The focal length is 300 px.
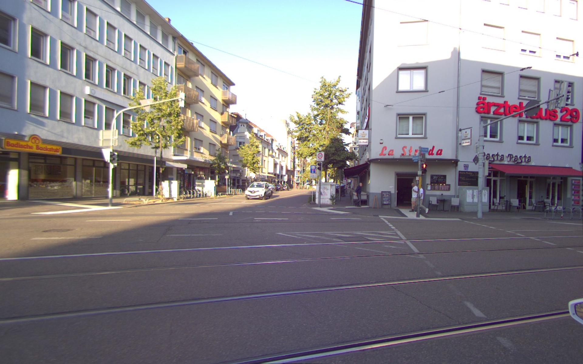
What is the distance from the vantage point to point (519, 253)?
668cm

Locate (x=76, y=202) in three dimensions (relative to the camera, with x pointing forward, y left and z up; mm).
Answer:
(17620, 12829, -1012)

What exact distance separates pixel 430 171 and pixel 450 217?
5771 millimetres

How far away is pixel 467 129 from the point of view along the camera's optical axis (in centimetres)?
1953

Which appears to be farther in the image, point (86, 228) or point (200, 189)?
point (200, 189)

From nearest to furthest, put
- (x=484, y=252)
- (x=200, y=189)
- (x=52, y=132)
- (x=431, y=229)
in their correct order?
(x=484, y=252)
(x=431, y=229)
(x=52, y=132)
(x=200, y=189)

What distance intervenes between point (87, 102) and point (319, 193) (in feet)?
58.8

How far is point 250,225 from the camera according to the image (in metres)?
9.87

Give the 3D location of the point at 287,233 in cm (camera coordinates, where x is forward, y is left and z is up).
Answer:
(853, 19, -135)

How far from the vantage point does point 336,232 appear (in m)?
9.16

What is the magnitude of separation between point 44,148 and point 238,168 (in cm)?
3645

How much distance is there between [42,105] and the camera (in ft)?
59.4

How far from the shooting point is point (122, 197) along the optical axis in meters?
22.8

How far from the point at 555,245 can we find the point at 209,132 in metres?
38.3

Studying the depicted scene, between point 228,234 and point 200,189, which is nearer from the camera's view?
point 228,234

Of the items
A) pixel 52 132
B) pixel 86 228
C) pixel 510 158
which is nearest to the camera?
pixel 86 228

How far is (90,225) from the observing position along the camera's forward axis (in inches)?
365

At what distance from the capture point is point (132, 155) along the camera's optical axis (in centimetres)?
2567

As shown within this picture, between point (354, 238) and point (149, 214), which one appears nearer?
point (354, 238)

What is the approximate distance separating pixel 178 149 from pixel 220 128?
12894 millimetres

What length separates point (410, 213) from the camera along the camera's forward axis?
16.8 meters

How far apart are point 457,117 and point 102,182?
2848 cm

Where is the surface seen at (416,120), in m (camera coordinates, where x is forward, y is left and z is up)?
(21.13, -8.69, 4.30)
